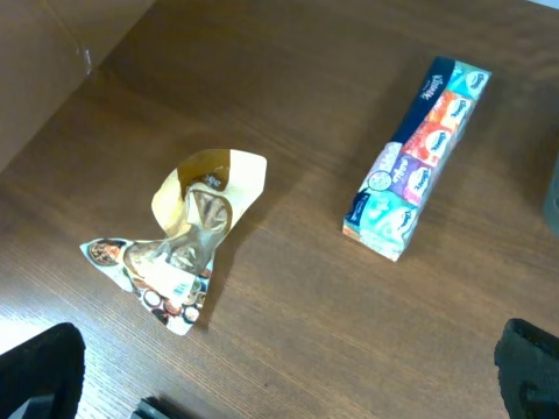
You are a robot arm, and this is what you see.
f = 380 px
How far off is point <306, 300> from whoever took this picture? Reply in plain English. Point <306, 300> sits about 17 in away.
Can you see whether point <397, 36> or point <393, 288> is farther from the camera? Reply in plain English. That would be point <397, 36>.
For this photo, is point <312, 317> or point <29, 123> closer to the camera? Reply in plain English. That would be point <312, 317>.
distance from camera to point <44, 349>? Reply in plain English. Depth: 3 in.
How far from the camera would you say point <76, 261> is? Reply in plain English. About 19 in from the camera.
